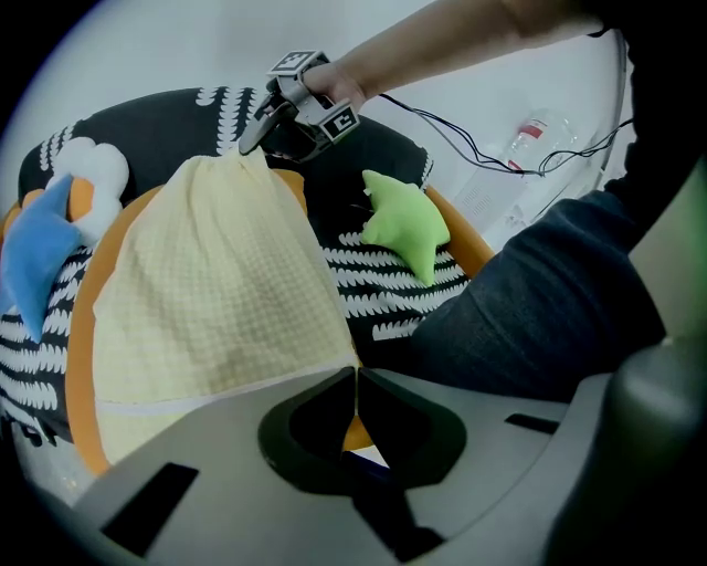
(1) What distance separates pixel <386, 218> from the star toy at <403, 227>?
Solution: ~1.9 in
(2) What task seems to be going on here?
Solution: A pale yellow checked cloth seems to be being lifted or arranged with grippers.
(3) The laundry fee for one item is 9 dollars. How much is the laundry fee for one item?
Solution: The laundry fee for one item is 9 dollars.
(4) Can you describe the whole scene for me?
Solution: A pale yellow checked cloth is draped over a black-and-white patterned surface with orange edging, and a person's hand with a gripper device is at its top. Plush toys in blue, white and green lie around it. A clear bottle with a red label and some black cables are on the pale floor nearby.
(5) Which one is closer up, pixel <359, 240> or pixel <444, 220>?
Solution: Pixel <359, 240> is nearer.
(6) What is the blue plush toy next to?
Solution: The blue plush toy is next to a white, flower-shaped plush with an orange center.
